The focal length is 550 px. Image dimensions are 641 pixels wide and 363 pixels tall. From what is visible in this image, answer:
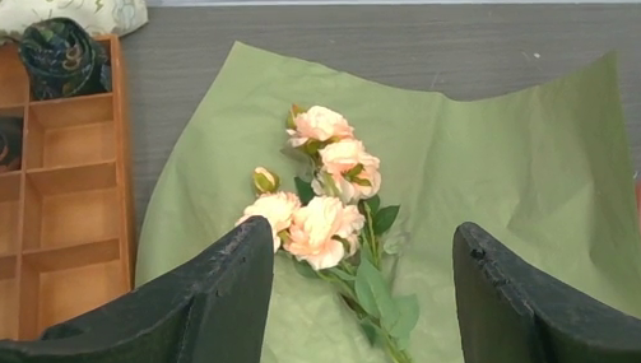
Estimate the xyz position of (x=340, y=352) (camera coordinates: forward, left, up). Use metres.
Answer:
(0.513, -0.020, -0.158)

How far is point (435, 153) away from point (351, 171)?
119 millimetres

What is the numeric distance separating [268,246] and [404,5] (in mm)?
691

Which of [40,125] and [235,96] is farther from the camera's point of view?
[235,96]

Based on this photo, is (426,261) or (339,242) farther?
(426,261)

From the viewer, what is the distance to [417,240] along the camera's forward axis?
57.3cm

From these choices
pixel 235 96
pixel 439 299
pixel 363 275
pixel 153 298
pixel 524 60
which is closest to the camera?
pixel 153 298

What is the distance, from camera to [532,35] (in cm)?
75.6

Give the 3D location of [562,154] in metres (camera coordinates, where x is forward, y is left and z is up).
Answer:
(0.561, -0.256, 0.028)

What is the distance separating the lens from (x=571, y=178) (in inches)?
21.46

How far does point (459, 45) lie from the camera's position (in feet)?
2.41

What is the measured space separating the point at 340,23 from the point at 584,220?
1.333ft

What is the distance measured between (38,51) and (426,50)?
453 millimetres

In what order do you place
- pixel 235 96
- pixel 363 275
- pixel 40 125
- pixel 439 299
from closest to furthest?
pixel 363 275 → pixel 439 299 → pixel 40 125 → pixel 235 96

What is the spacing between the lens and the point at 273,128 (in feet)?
2.10

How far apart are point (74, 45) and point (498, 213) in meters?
0.48

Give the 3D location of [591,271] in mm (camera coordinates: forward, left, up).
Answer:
(516, -264, -88)

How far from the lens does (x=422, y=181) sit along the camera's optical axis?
2.005 feet

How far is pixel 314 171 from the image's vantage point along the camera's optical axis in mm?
595

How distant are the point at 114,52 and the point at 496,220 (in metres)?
0.46

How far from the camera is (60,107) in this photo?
23.26 inches

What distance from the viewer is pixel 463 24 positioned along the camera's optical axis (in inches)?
29.79
